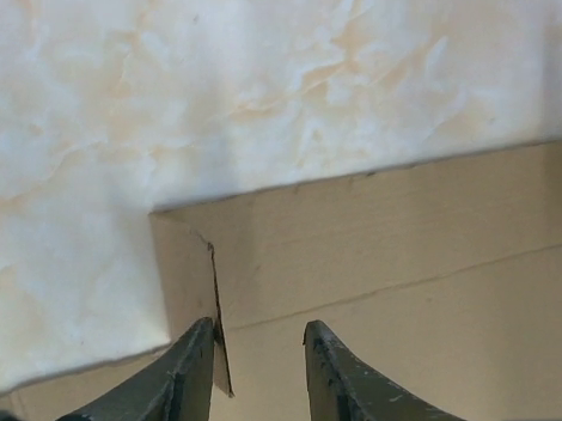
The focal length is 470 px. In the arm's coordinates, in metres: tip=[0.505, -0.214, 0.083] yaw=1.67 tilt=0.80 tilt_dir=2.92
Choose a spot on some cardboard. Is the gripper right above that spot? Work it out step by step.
Cardboard: pixel (469, 274)
Going straight down, the gripper lands at: (223, 299)
Error right in the image ~ 0.135 m
Error up in the image ~ 0.005 m
Image right, in the arm's axes = (cos(yaw), sin(yaw)) = (cos(1.67), sin(1.67)) = (-0.099, 0.995)
Image up, in the arm's axes = (-sin(yaw), cos(yaw)) = (-0.995, -0.099)
Move = error right * image right + error up * image up = 0.135 * (-0.099, 0.995) + 0.005 * (-0.995, -0.099) = (-0.018, 0.134) m
New position = tip + move = (0.505, -0.214) + (-0.018, 0.134) = (0.487, -0.080) m
Length of the move = sqrt((-0.018)**2 + 0.134**2) = 0.135 m
Lined up (within 0.02 m)? 0.135 >= 0.02, so no
